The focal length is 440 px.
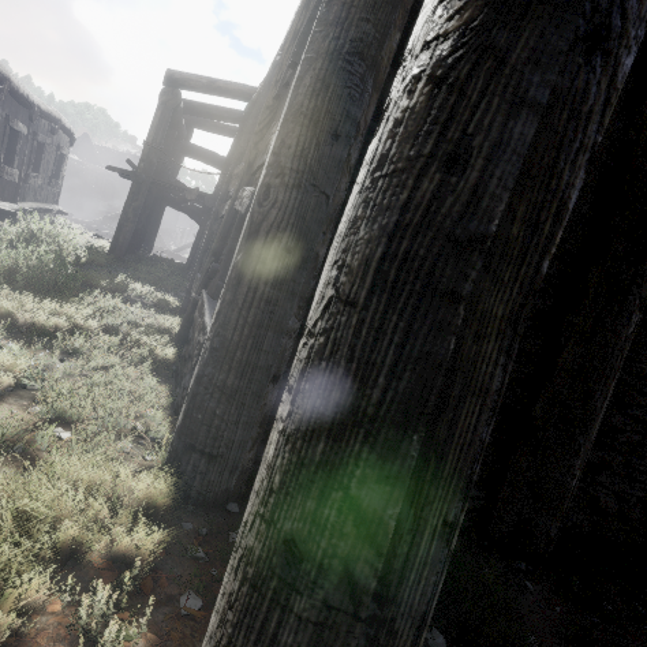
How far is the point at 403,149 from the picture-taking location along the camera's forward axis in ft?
2.62

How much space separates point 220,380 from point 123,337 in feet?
9.48

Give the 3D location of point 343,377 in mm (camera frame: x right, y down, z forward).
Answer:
(32, 93, 760)

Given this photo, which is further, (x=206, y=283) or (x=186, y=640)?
(x=206, y=283)

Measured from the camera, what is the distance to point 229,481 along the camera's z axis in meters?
2.70

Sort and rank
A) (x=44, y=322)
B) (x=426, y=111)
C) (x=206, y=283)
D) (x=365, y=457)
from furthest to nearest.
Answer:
(x=206, y=283)
(x=44, y=322)
(x=426, y=111)
(x=365, y=457)

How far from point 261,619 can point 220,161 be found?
18887 millimetres

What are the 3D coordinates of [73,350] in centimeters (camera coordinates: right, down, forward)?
(-248, 26, 414)

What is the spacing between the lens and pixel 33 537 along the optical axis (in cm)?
191

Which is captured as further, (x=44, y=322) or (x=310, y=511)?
(x=44, y=322)

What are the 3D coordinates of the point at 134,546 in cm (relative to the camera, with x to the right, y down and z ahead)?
(-88, 103, 197)

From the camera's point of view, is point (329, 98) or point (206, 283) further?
point (206, 283)

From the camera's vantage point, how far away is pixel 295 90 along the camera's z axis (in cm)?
267

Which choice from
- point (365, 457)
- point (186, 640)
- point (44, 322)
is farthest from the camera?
point (44, 322)

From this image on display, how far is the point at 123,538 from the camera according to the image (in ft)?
6.52

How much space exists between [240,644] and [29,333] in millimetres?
4367

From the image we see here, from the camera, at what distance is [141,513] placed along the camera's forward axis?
2307 millimetres

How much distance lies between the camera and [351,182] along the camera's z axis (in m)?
3.01

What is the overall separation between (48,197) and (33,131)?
3.34 m

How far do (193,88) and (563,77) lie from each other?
12.3 meters

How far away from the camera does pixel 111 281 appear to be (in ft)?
24.1

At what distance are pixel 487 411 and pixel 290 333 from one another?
2.05m

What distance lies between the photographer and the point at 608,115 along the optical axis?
0.82 m
